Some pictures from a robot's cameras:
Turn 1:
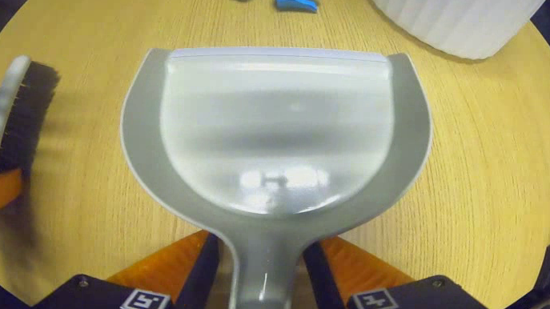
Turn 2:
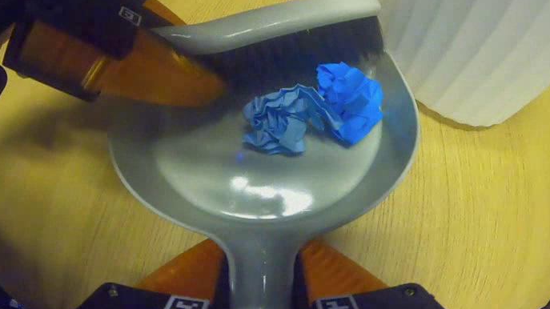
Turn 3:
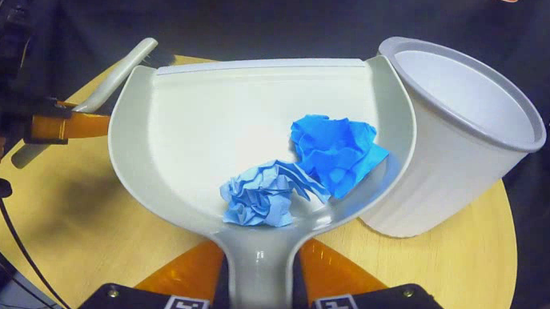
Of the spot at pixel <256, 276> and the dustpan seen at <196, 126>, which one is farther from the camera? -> The dustpan seen at <196, 126>.
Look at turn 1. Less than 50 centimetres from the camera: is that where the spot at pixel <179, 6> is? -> Yes.
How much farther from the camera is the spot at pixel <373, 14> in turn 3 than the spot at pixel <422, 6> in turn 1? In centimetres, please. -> 32.9 centimetres.
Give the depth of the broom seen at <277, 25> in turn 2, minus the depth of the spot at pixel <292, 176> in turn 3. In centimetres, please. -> -2.9 centimetres.
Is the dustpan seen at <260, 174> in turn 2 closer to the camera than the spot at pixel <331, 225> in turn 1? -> No.
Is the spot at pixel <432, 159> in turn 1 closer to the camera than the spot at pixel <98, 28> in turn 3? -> Yes.
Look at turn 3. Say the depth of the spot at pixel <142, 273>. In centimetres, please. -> 26.5 centimetres.
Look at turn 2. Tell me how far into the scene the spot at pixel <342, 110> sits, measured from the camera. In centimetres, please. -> 17.6 centimetres.
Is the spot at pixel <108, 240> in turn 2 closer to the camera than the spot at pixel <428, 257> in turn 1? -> No.
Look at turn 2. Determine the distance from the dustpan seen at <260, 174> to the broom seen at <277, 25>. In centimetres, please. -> 10.9 centimetres.
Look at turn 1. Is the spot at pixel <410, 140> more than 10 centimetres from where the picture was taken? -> Yes.
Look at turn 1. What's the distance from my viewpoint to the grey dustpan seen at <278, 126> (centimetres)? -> 17.1 centimetres.
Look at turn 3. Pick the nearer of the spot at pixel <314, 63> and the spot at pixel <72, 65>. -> The spot at pixel <314, 63>.
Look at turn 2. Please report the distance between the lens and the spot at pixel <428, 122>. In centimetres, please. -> 22.0 centimetres.
